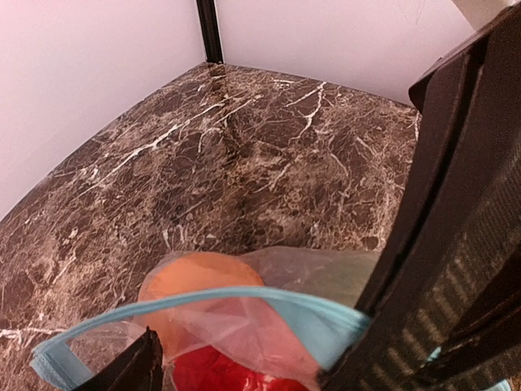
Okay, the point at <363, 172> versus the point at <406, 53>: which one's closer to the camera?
the point at <363, 172>
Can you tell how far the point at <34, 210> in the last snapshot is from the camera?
roughly 12.8 inches
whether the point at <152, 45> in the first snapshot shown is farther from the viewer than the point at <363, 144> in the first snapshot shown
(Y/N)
Y
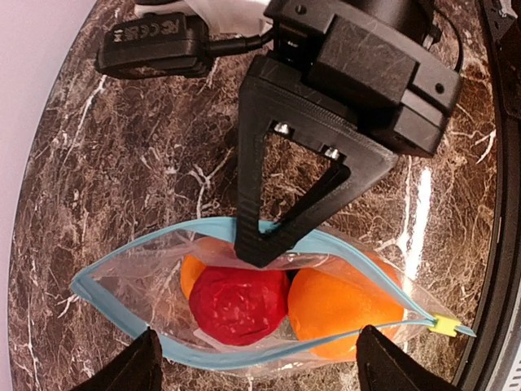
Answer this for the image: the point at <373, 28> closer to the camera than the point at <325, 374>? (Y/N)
Y
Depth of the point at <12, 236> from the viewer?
roughly 15.1 inches
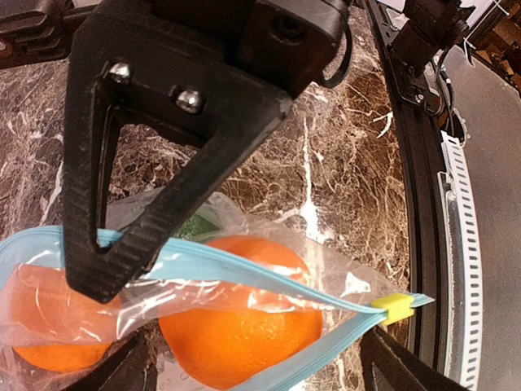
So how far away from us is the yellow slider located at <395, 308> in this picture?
roughly 3.4 inches
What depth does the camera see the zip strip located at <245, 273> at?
roughly 3.5 inches
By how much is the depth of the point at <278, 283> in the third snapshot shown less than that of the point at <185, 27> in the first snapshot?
18.1 inches
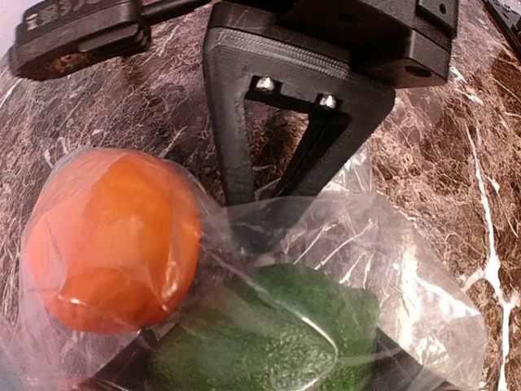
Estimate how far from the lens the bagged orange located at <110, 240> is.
roughly 3.0 inches
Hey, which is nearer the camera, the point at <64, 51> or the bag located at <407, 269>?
the point at <64, 51>
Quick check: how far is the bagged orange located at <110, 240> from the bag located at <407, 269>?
roughly 5.0 inches
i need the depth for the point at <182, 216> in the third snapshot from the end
roughly 12.1 inches
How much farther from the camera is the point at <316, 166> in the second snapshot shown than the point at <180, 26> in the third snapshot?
8.7 inches
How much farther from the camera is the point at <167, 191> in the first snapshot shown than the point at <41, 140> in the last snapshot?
5.4 inches
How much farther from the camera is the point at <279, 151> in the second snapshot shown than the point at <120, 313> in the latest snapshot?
8.6 inches
